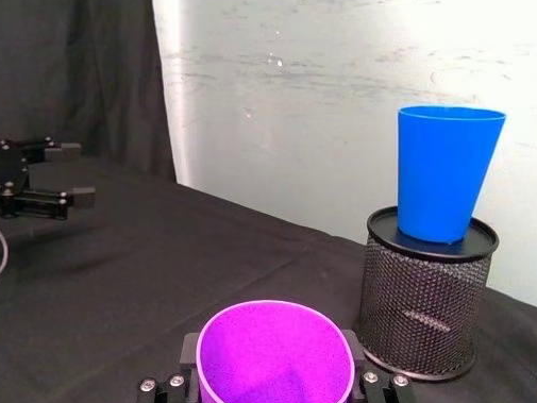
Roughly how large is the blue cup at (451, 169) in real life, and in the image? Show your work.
Physical span ~ 9.5 cm
Edges: (450, 243), (452, 106)
Span in the image = sqrt((452 - 450)**2 + (243 - 106)**2) = 137 px
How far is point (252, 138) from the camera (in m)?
0.949
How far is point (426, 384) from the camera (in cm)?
28.3
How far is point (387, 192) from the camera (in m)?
0.758
